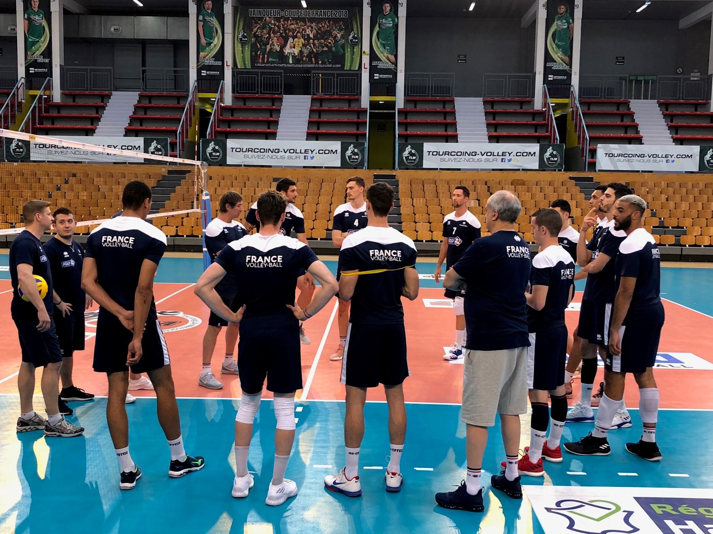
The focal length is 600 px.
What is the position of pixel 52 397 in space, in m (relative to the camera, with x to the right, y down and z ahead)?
(-2.34, 1.01, 4.60)

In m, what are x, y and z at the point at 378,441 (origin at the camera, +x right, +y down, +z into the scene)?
(0.17, 1.36, 4.66)

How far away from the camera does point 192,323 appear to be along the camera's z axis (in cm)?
861

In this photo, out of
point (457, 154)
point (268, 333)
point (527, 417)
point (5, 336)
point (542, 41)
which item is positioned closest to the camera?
point (268, 333)

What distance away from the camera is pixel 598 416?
4.53 meters

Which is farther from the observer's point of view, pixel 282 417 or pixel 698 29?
pixel 698 29

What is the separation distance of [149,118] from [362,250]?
22.8 metres

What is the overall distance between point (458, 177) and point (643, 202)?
16.0 m

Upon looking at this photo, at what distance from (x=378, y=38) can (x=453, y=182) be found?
8.43 metres

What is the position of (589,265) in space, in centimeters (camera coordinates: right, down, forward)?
(192, -2, 491)

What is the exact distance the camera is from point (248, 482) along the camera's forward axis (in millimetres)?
3770

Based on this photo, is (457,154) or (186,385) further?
(457,154)

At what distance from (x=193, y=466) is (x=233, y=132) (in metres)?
20.8

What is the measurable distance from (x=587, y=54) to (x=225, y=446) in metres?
28.4

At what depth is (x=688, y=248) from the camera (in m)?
17.0

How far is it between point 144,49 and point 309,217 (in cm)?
1646

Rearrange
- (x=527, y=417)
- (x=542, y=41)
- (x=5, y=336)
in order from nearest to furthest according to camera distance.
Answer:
(x=527, y=417) → (x=5, y=336) → (x=542, y=41)

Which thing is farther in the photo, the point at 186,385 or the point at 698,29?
the point at 698,29

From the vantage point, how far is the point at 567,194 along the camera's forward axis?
18.8m

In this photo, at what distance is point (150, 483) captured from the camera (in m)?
3.91

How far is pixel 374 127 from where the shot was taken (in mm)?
26188

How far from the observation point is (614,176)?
20422 mm

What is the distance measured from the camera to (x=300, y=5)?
26.1 metres
